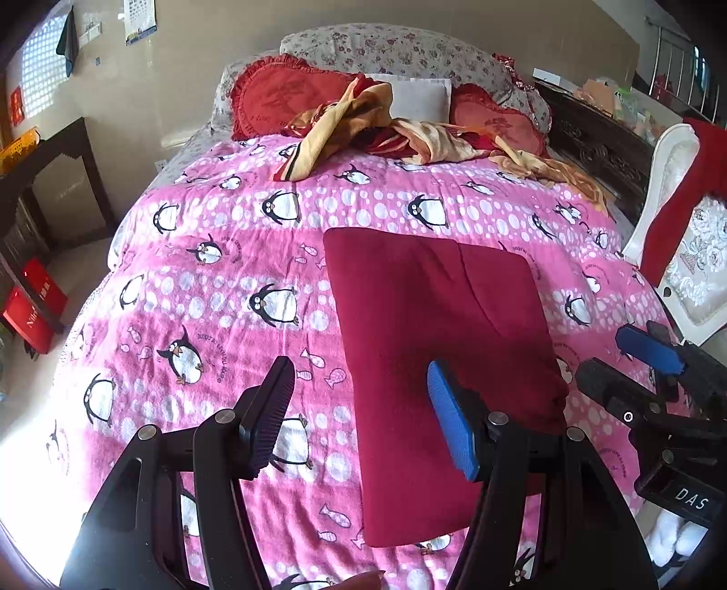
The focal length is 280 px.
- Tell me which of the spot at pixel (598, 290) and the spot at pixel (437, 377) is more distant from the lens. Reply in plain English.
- Between the spot at pixel (437, 377) and the spot at pixel (598, 290), the one that lies farther from the camera is the spot at pixel (598, 290).
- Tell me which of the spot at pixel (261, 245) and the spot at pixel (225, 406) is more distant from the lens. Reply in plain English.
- Between the spot at pixel (225, 406) and the spot at pixel (261, 245), the one that lies farther from the camera is the spot at pixel (261, 245).
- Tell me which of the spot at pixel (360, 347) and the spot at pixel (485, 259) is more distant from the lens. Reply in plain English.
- Between the spot at pixel (485, 259) and the spot at pixel (360, 347), the one that lies farther from the camera is the spot at pixel (485, 259).
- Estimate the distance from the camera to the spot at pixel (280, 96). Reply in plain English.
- Along the camera's viewing axis, the spot at pixel (280, 96) is 25.1 inches out.
